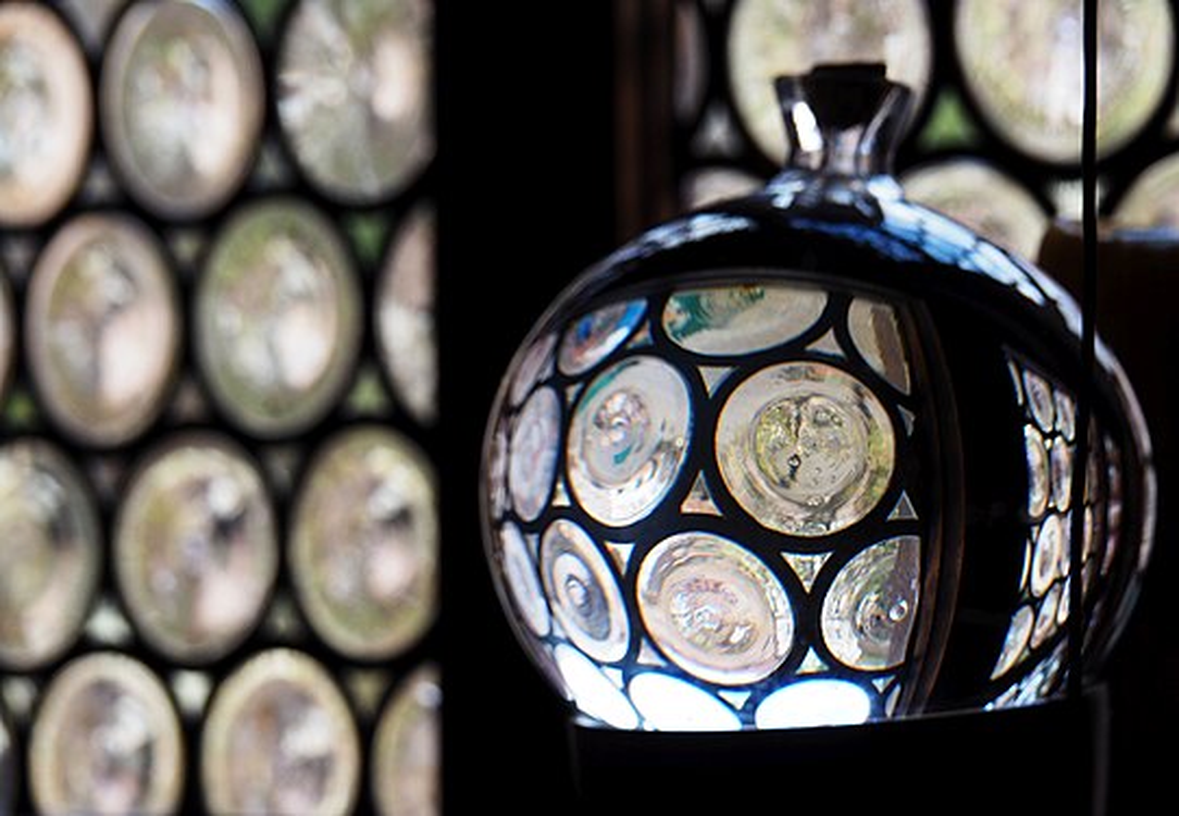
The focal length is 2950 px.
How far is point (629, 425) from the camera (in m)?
0.863
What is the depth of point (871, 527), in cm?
84.3
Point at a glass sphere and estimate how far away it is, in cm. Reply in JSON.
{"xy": [814, 458], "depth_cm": 83.8}
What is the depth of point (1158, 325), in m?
1.152
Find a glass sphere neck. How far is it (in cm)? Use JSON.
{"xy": [842, 120], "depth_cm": 92.8}
